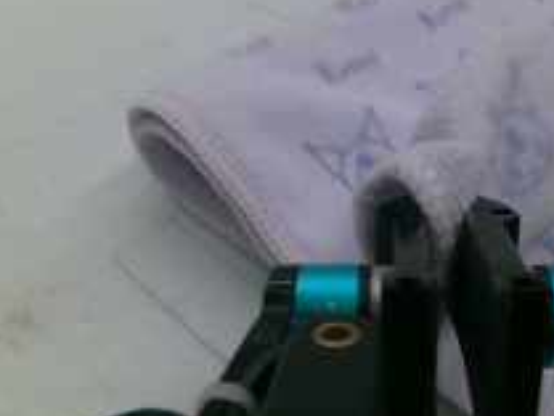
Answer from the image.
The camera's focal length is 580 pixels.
the spot at pixel <136, 115> z distance from camera (inches):
6.6
lens-to-spot at pixel <539, 54> distance (inches):
6.4
range the spot at pixel <322, 237> to the spot at pixel <380, 99> (inches):
2.5
the spot at pixel <353, 292> z-depth (inches):
3.3
depth to the spot at pixel <322, 237> (inches):
5.6
